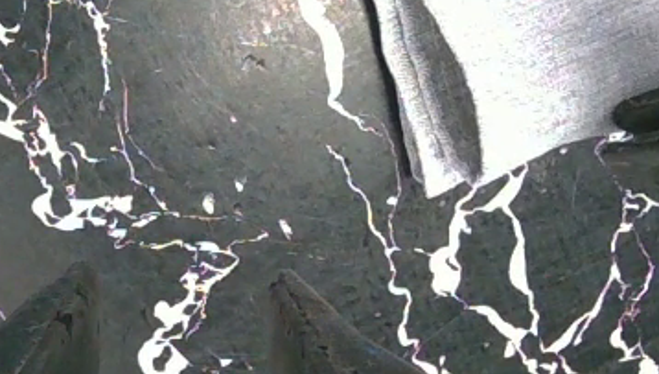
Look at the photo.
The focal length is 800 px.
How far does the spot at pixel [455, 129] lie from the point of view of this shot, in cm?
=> It's 26.9 centimeters away.
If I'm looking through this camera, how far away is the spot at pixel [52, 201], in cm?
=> The camera is 24.0 centimeters from the spot at pixel [52, 201].
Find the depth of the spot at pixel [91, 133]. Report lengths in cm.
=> Around 23.4 centimeters.
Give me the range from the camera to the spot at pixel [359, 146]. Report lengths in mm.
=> Looks like 264 millimeters.
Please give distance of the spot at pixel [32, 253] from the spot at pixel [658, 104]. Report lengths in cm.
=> That's roughly 19.1 centimeters.
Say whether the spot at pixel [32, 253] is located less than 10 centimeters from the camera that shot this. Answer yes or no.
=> no
